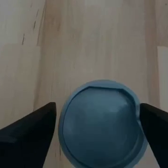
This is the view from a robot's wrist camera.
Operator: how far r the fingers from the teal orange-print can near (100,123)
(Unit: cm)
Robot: Distance is 0.9cm.
